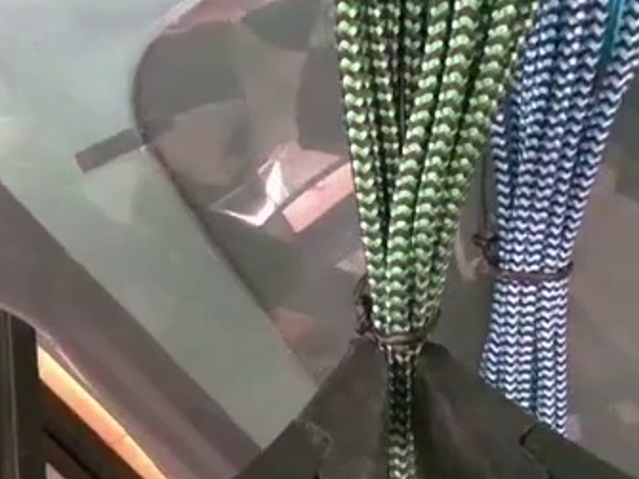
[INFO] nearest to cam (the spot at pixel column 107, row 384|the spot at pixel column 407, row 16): the spot at pixel column 407, row 16
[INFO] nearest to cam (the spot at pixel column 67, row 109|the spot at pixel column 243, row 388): the spot at pixel column 67, row 109
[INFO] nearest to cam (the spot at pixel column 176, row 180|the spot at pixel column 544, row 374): the spot at pixel column 544, row 374
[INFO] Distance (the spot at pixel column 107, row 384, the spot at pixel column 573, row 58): 0.156 m
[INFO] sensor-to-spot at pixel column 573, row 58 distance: 0.108 m
